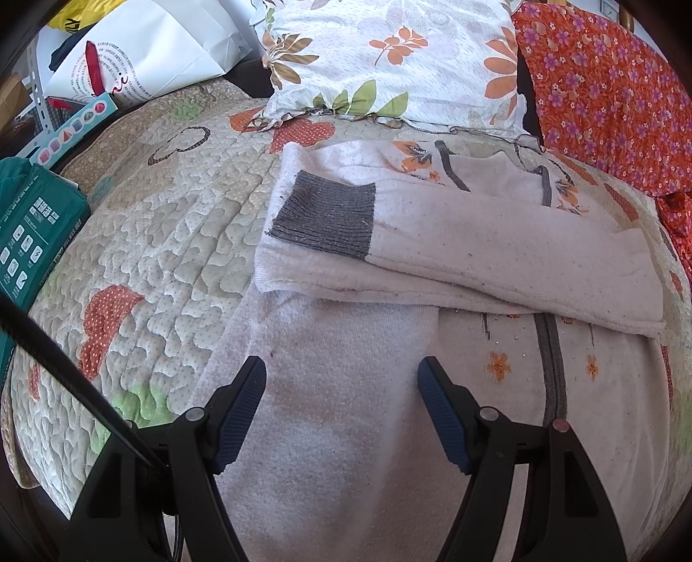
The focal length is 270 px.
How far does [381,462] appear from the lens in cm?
11.6

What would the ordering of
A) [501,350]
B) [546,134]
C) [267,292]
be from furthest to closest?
[546,134]
[267,292]
[501,350]

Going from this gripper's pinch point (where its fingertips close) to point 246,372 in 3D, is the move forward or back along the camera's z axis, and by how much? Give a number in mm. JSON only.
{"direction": "back", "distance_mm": 31}

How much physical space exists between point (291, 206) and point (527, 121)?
47.8 cm

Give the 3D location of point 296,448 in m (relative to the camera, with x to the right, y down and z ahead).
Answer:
(-0.024, 0.083, 0.120)

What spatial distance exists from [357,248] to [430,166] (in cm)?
15.6

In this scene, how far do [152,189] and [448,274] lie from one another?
340mm

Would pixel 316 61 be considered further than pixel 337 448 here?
Yes

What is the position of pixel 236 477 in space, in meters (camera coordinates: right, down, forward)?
(-0.056, 0.100, 0.107)

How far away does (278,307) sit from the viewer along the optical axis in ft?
0.568

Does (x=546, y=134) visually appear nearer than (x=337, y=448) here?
No

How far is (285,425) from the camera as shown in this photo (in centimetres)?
12.8

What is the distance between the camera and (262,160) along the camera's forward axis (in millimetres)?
274

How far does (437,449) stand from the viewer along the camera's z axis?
0.384 ft

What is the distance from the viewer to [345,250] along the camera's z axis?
17.5 cm

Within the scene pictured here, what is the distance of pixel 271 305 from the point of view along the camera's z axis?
17.3 centimetres

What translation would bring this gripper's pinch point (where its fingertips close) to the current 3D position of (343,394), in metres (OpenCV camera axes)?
(0.001, 0.023, 0.010)

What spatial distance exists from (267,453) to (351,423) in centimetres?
4.9

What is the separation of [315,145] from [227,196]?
128 mm

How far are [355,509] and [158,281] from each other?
209 mm

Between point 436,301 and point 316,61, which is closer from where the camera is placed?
point 436,301

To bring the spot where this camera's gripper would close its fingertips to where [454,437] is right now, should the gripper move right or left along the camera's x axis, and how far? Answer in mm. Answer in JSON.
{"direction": "right", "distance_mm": 37}

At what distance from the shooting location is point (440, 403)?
0.289 ft

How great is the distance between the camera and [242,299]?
177mm

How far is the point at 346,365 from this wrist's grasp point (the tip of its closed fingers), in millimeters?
22

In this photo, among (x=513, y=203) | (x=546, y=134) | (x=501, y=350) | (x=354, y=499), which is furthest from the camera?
(x=546, y=134)

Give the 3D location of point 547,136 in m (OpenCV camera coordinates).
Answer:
(0.410, -0.307, 0.344)
